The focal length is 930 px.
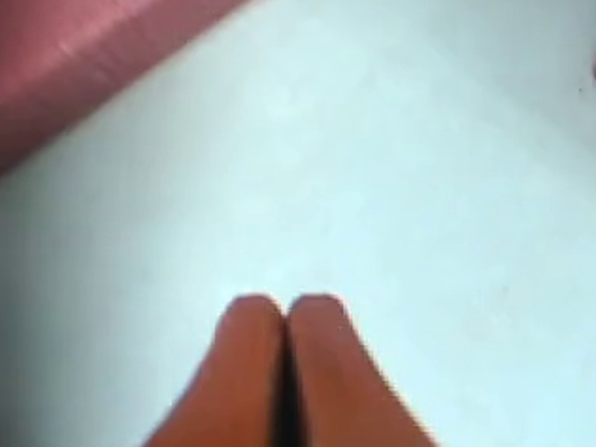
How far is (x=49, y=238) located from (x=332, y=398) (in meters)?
0.168

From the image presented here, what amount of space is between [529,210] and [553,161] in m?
0.015

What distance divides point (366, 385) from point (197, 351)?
0.152 metres

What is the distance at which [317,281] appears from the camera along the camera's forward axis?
243 mm

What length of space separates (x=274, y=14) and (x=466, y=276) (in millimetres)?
87

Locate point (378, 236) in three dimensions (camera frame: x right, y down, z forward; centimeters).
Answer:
(2.1, 0.3, 24.4)

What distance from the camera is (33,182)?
0.808 ft

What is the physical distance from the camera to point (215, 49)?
250 millimetres

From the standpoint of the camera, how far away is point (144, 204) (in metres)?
0.246

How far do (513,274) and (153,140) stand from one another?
10.0 cm

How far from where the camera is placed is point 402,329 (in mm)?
241

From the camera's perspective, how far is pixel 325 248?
243 millimetres

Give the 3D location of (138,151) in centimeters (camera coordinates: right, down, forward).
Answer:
(-4.3, -1.9, 24.7)

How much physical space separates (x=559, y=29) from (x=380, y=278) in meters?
0.083

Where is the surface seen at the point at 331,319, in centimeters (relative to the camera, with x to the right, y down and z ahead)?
(0.4, 1.1, 10.9)

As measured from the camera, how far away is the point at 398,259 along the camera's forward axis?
0.243 metres

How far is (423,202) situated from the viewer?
244 millimetres

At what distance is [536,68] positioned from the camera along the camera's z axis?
0.812ft
